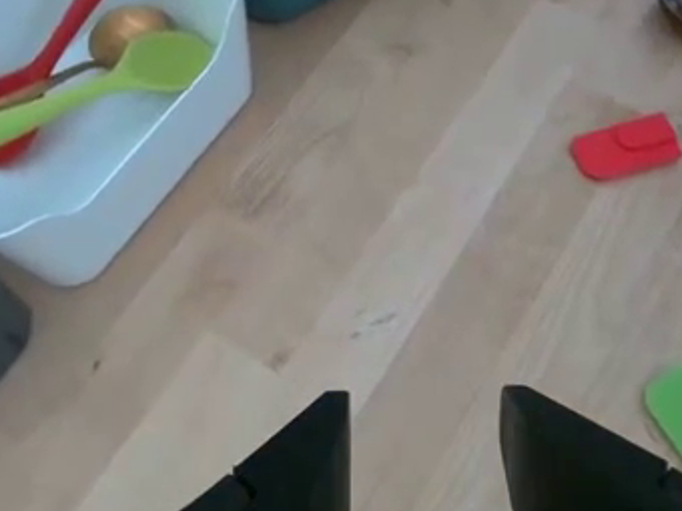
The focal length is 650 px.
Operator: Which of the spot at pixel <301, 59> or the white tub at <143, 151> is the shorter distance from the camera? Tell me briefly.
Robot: The closer one is the white tub at <143, 151>.
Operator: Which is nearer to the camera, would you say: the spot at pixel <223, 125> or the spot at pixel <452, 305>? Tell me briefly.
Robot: That's the spot at pixel <452, 305>.
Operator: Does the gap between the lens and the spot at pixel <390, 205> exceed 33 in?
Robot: no
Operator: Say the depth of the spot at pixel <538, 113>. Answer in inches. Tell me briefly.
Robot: About 15.8 in from the camera.
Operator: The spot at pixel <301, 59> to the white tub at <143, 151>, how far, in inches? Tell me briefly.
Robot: Around 5.3 in.
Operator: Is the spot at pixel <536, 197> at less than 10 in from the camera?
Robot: no
